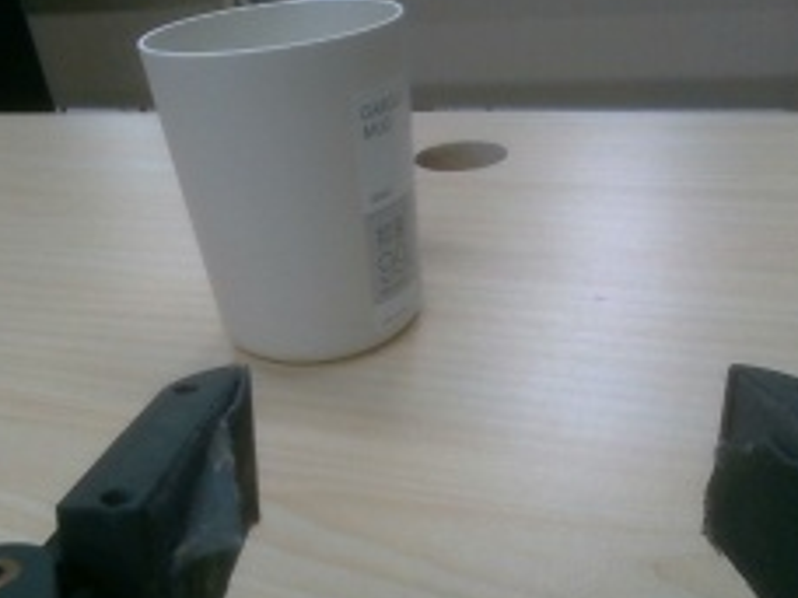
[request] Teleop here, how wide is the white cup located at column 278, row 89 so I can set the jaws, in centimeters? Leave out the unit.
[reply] 6.6
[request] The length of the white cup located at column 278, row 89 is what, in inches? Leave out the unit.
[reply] 4.6
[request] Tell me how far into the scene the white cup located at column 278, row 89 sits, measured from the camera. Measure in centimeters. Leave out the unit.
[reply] 19.2
